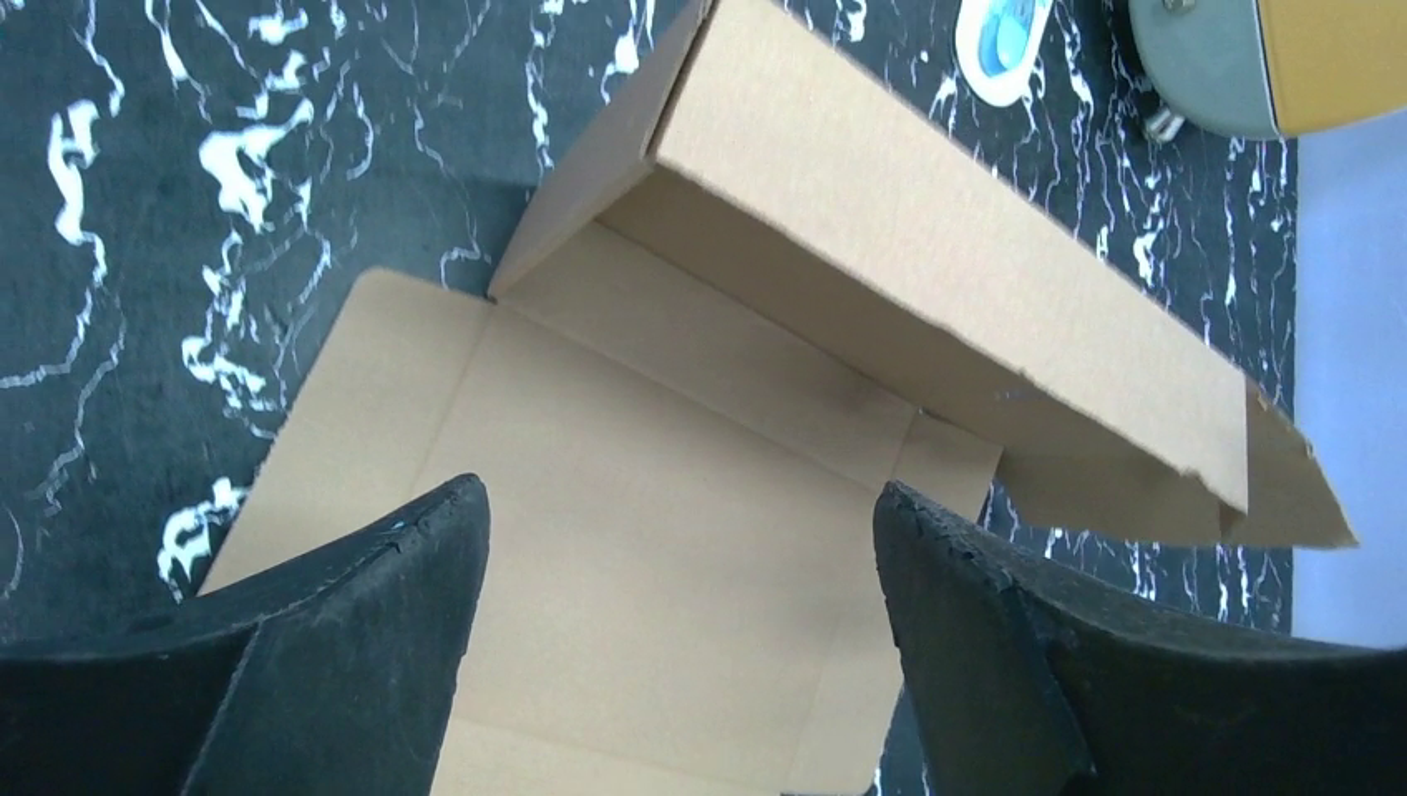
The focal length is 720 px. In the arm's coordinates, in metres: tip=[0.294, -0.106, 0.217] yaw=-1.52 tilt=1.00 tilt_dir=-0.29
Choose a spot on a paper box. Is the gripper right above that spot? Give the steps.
Paper box: pixel (837, 380)
Where the gripper would land: (478, 458)
Error right in the picture ≈ 0.203 m
Error up in the picture ≈ 0.044 m
Picture right, in the arm's axes = (cos(yaw), sin(yaw)) = (cos(-1.52), sin(-1.52)) = (0.051, -0.999)
Picture up, in the arm's axes = (-sin(yaw), cos(yaw)) = (0.999, 0.051)
Move = error right · picture right + error up · picture up = 0.203 · (0.051, -0.999) + 0.044 · (0.999, 0.051) = (0.054, -0.201) m
New position = tip + move = (0.294, -0.106) + (0.054, -0.201) = (0.348, -0.307) m
Distance to move = √(0.054² + (-0.201)²) = 0.208 m
Lined up (within 0.02 m)? 0.208 ≥ 0.02, so no
